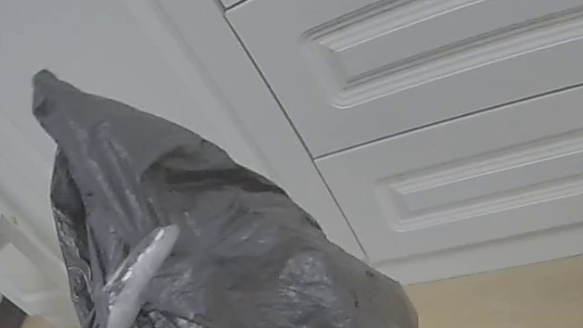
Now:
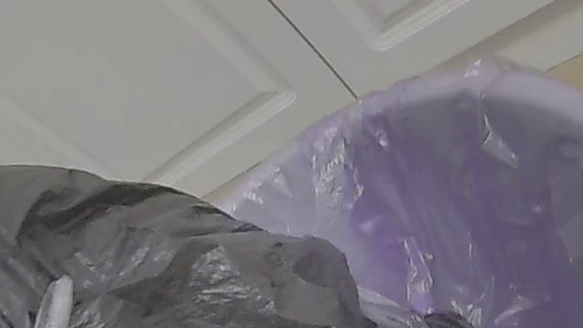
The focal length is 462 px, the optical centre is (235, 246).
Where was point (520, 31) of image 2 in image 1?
[511, 241]
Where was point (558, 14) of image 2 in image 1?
[545, 236]
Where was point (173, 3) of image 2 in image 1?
[239, 154]
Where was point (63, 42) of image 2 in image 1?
hidden
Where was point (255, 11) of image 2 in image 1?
[307, 180]
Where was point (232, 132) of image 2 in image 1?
hidden
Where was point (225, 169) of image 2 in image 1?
hidden
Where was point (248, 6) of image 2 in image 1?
[302, 175]
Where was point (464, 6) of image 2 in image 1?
[475, 218]
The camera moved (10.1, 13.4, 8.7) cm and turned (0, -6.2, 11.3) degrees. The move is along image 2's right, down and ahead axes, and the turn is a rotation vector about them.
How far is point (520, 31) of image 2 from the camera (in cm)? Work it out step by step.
Match in image 1: (511, 241)
Lens distortion: too large to triangulate
Estimated depth ≈ 38.7 cm
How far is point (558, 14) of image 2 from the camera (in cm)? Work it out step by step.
Match in image 1: (545, 236)
Lens distortion: too large to triangulate
Estimated depth ≈ 36.4 cm
